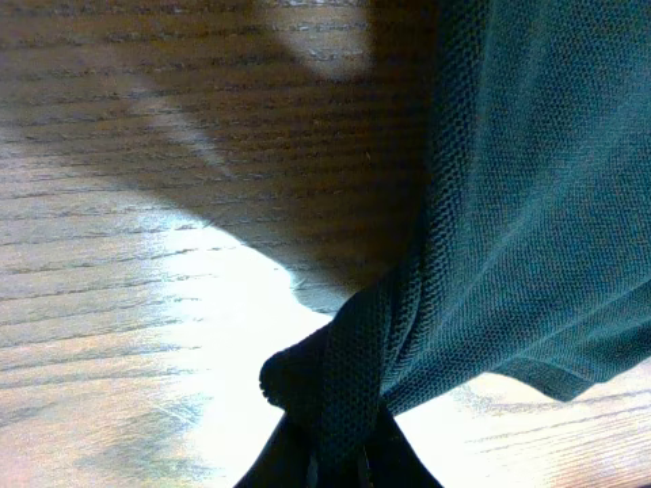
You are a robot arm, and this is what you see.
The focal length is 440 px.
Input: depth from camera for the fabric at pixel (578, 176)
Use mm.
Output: 107
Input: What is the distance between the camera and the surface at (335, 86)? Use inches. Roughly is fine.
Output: 3
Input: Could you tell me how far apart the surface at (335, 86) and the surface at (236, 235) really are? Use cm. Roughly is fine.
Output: 4
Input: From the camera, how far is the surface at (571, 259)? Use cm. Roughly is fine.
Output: 12
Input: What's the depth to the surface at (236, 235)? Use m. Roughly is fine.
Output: 0.10
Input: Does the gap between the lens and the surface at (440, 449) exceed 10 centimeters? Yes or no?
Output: Yes.
